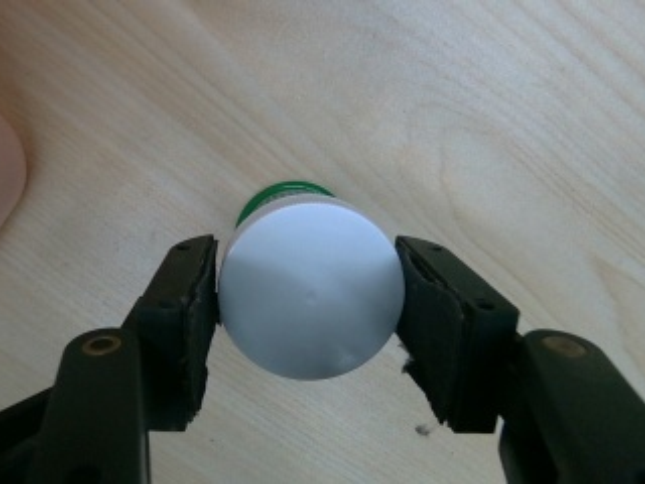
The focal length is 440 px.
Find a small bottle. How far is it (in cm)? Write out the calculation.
Pixel: (311, 287)
Edges: (232, 237), (386, 340)
Size in pixels = sqrt((386 - 232)^2 + (340 - 237)^2) = 185 px
Real size ≈ 3.7 cm
Distance = focal length * real size / size in pixels = 440 * 3.7 / 185 = 8.8 cm
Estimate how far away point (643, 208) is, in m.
0.145
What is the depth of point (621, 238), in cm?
14.7
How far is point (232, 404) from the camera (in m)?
0.160
